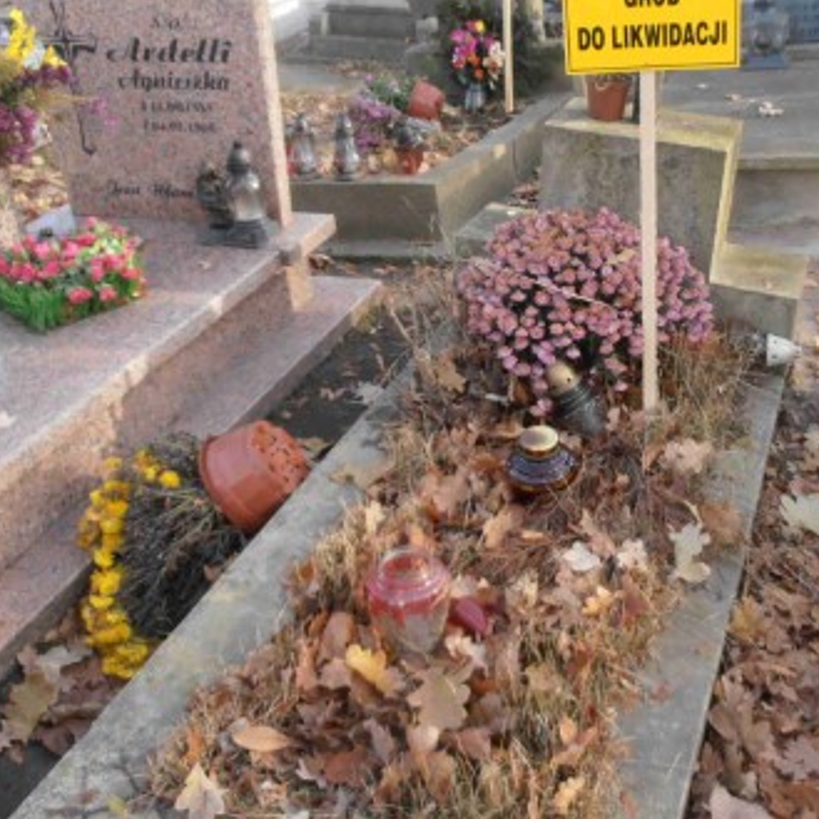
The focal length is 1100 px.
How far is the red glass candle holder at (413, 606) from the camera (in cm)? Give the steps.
Opposite edges: (409, 547), (409, 653)
Real span ≈ 19.1 cm
Span in pixels = 653 − 547 = 106 px
Distance = focal length × real span ÷ span in pixels = 1100 × 19.1 ÷ 106 = 198.2 cm
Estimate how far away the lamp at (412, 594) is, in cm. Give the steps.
Opposite edges: (409, 547), (409, 653)
Real span ≈ 19.1 cm
Span in pixels = 653 − 547 = 106 px
Distance = focal length × real span ÷ span in pixels = 1100 × 19.1 ÷ 106 = 198.2 cm
